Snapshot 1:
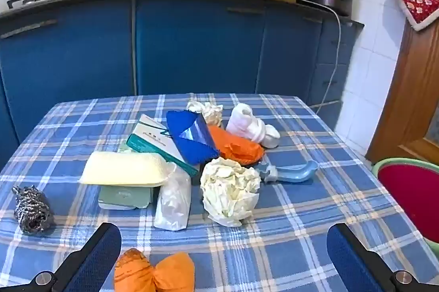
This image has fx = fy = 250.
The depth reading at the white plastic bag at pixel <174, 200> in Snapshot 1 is 22 cm.
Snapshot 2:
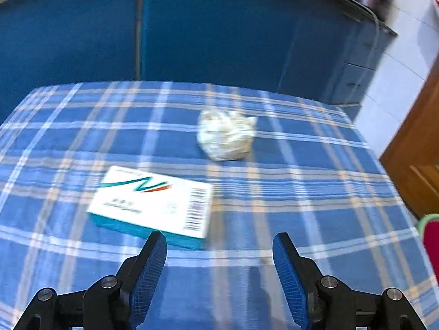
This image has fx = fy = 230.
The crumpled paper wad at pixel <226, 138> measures 5 cm across.
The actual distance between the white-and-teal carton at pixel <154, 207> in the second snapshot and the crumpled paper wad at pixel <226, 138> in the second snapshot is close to 9 cm.
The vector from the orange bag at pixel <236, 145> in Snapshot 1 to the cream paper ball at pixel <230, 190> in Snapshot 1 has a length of 9 cm.
